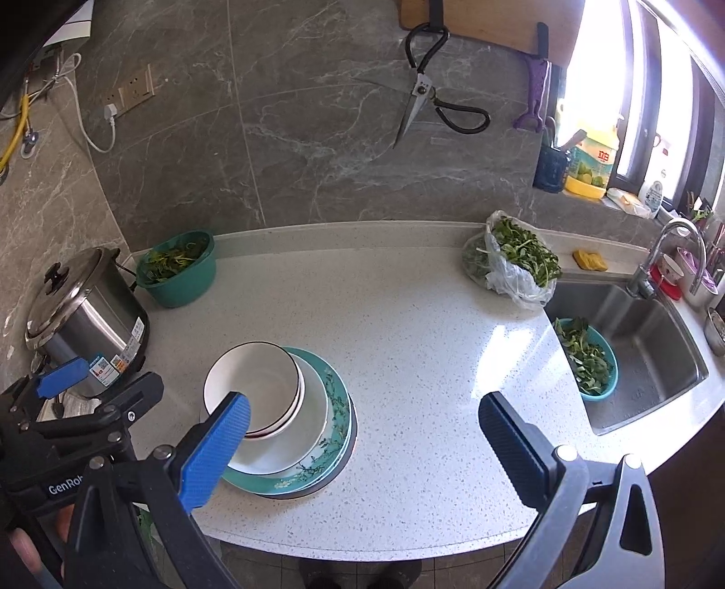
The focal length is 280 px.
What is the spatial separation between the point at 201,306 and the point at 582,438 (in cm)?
72.0

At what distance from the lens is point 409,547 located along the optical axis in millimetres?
226

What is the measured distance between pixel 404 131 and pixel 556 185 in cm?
37.7

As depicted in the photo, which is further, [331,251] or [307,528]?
[331,251]

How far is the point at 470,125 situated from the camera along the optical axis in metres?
0.391

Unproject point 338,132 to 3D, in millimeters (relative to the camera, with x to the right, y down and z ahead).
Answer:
(-46, -328, 421)

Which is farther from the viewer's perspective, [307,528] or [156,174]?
[156,174]

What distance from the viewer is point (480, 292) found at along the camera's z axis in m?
0.493

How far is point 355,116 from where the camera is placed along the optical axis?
39.8cm

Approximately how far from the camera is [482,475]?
27.9cm

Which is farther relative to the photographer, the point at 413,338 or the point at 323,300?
the point at 323,300

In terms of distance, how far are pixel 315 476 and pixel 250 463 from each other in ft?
0.232

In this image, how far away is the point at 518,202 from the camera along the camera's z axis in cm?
50.9

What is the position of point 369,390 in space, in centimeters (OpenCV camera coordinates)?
(0.8, 10.5, 37.2)

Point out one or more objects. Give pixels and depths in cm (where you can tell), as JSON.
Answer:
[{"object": "sink", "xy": [644, 345]}, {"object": "teal basin", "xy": [587, 358], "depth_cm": 52.7}]

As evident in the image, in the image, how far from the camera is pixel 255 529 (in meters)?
0.240

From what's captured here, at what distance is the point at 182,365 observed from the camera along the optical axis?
0.402m

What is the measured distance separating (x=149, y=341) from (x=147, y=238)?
317 mm
